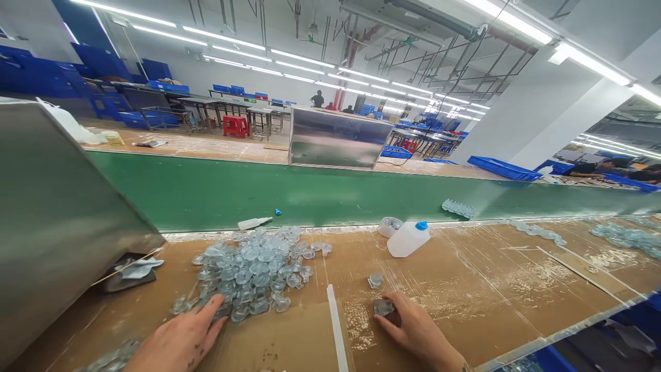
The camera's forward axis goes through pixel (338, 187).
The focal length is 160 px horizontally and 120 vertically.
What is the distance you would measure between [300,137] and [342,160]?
0.321 meters

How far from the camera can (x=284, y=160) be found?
41.64 inches

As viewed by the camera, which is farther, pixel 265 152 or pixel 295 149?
pixel 265 152

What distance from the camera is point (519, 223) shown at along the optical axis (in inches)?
33.83

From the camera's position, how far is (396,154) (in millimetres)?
2537

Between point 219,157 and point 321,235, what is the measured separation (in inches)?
32.52

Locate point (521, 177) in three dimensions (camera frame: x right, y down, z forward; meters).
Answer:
(2.163, -0.158, 1.916)

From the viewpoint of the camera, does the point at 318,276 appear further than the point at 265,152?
No

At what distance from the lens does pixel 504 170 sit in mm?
1956

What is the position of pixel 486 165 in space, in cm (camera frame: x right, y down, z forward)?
(187.7, -36.0, 206.9)

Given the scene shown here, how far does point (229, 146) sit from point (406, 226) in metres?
1.255

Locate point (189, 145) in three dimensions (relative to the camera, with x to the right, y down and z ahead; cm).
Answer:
(-92.8, -33.9, 100.0)

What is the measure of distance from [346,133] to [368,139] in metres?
0.148

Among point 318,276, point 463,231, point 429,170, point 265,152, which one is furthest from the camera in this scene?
point 429,170

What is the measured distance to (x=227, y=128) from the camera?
3366 mm

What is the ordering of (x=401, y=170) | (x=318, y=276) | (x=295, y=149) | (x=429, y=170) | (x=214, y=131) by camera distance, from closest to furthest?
(x=318, y=276) → (x=295, y=149) → (x=401, y=170) → (x=429, y=170) → (x=214, y=131)

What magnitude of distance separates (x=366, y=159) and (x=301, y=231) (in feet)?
2.568

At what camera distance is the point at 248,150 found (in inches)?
43.04

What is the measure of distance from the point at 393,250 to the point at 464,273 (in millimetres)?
240

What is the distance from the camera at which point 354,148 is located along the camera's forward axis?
3.374 feet

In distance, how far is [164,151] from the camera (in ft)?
2.768

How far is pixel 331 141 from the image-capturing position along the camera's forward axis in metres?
0.960

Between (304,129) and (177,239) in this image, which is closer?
(177,239)
